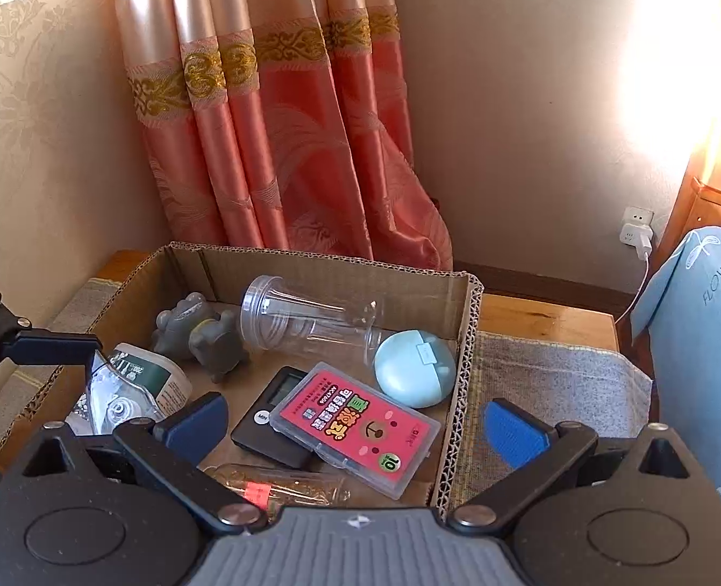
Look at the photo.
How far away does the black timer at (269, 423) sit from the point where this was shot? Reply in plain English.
Close to 8.8 inches.

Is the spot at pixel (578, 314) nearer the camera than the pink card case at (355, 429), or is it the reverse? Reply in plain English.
Pretty sure it's the pink card case at (355, 429).

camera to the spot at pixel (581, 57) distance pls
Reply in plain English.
26.1 inches, roughly.

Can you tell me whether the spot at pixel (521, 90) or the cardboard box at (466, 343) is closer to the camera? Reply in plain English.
The cardboard box at (466, 343) is in front.

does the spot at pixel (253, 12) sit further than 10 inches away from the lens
yes

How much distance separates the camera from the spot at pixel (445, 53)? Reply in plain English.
Its depth is about 29.6 inches.

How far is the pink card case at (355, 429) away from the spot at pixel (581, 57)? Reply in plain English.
~34.9 inches

